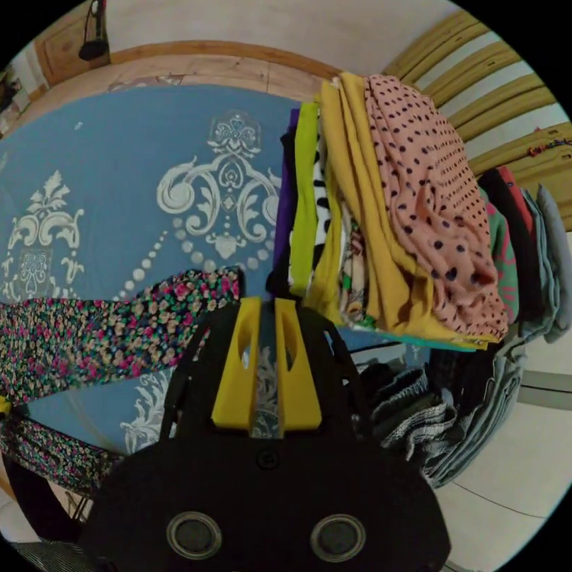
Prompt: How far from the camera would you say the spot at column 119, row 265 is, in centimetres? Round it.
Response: 29 cm

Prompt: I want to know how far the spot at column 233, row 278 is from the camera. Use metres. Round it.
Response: 0.35 m

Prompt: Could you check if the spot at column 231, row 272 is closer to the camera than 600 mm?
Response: yes

